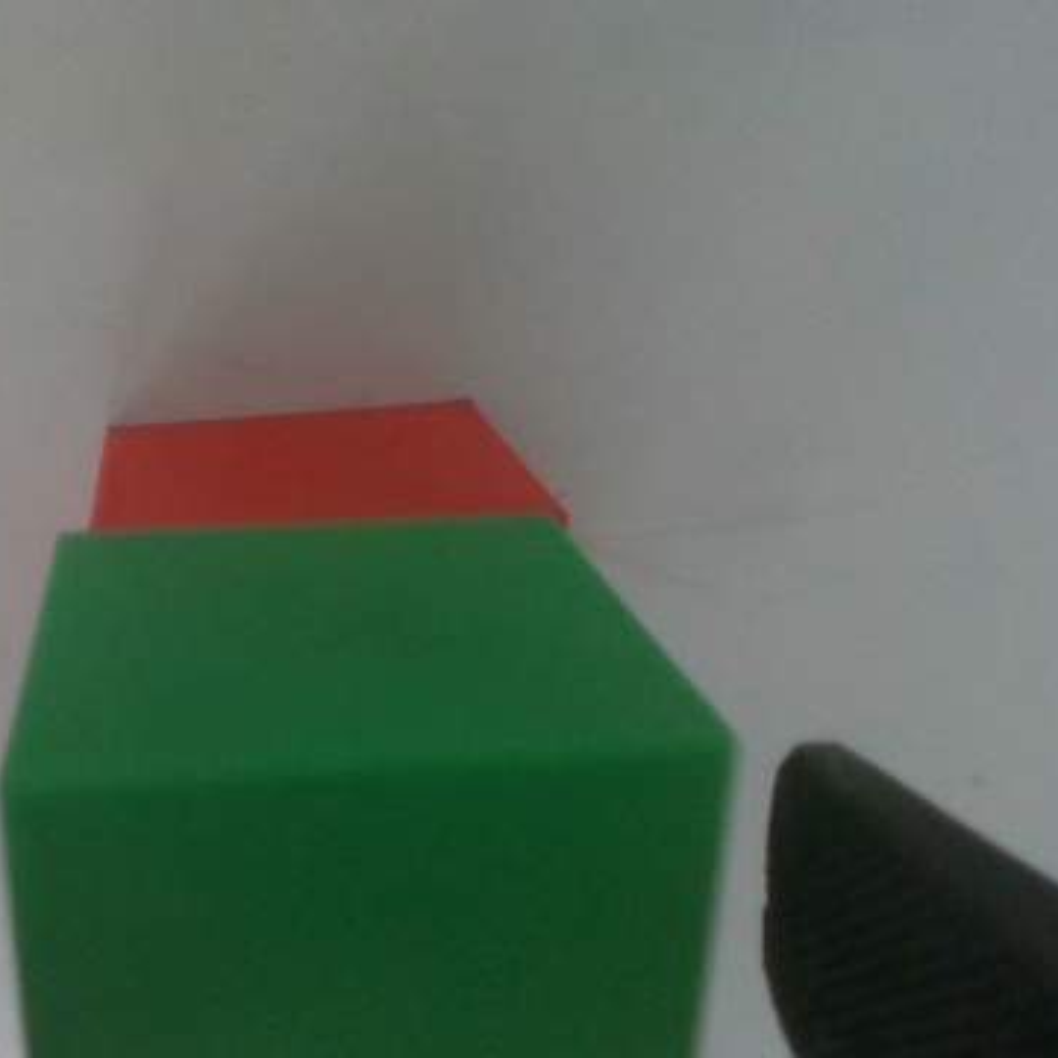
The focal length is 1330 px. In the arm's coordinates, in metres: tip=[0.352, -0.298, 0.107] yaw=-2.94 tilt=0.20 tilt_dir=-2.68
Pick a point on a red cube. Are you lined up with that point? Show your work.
Red cube: pixel (315, 465)
Where the gripper would land: (277, 620)
Error right in the picture ≈ 0.003 m
Error up in the picture ≈ 0.027 m
Picture right, in the arm's axes = (cos(yaw), sin(yaw)) = (cos(-2.94), sin(-2.94)) = (-0.980, -0.200)
Picture up, in the arm's axes = (-sin(yaw), cos(yaw)) = (0.200, -0.980)
Move = error right × picture right + error up × picture up = 0.003 × (-0.980, -0.200) + 0.027 × (0.200, -0.980) = (0.002, -0.027) m
New position = tip + move = (0.352, -0.298) + (0.002, -0.027) = (0.354, -0.325) m
Distance to move = √(0.002² + (-0.027)²) = 0.027 m
Lined up (within 0.02 m)? 0.027 ≥ 0.02, so no
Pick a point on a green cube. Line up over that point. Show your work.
Green cube: pixel (362, 780)
Where the gripper would land: (277, 620)
Error right in the picture ≈ -0.007 m (measured in the arm's xy plane; from this camera angle, the point appears right of the landing spot)
Error up in the picture ≈ 0.027 m (measured in the arm's xy plane; from this camera angle, the point appears below the landing spot)
Picture right, in the arm's axes = (cos(yaw), sin(yaw)) = (cos(-2.94), sin(-2.94)) = (-0.980, -0.200)
Picture up, in the arm's axes = (-sin(yaw), cos(yaw)) = (0.200, -0.980)
Move = error right × picture right + error up × picture up = -0.007 × (-0.980, -0.200) + 0.027 × (0.200, -0.980) = (0.012, -0.025) m
New position = tip + move = (0.352, -0.298) + (0.012, -0.025) = (0.364, -0.323) m
Distance to move = √(0.012² + (-0.025)²) = 0.028 m
Lined up before moving (within 0.02 m)? 0.028 ≥ 0.02, so no
